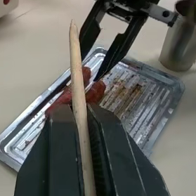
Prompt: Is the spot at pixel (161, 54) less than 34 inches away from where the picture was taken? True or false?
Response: true

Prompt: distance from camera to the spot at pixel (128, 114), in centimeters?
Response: 32.9 centimeters

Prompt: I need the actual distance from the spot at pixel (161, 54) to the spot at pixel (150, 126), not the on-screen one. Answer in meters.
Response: 0.139 meters

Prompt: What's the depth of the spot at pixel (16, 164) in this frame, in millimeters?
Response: 264 millimeters

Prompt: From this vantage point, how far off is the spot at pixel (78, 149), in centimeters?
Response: 6.9 centimeters

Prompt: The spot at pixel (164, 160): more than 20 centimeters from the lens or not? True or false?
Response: true

